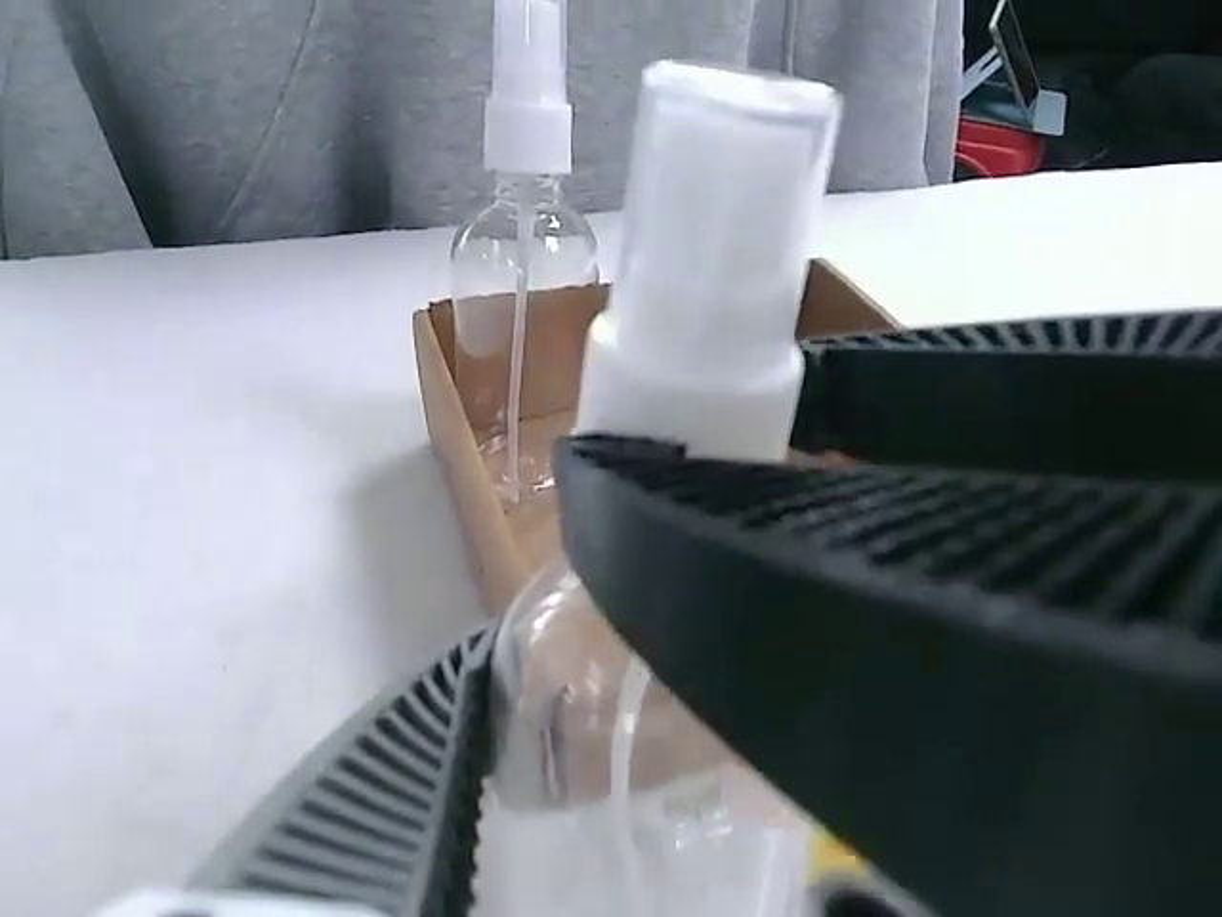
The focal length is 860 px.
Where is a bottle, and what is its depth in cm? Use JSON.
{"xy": [527, 243], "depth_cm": 23.9}
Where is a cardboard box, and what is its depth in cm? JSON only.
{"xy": [510, 543], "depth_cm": 21.6}
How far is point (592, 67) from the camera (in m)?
0.451
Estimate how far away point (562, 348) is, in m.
0.270
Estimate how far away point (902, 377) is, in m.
0.109
